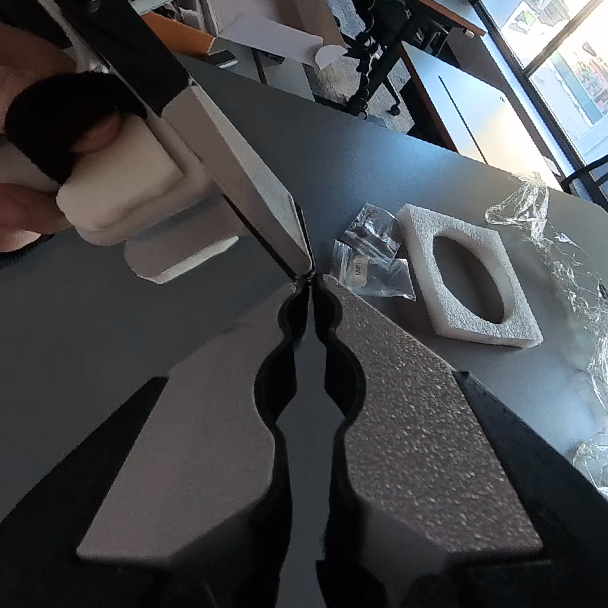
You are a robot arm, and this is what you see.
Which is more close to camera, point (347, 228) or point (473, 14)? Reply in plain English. That would be point (347, 228).
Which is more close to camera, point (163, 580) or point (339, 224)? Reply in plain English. That would be point (163, 580).
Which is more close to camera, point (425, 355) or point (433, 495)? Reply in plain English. That would be point (433, 495).
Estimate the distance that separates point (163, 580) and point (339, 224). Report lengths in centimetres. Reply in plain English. ~31.5 centimetres
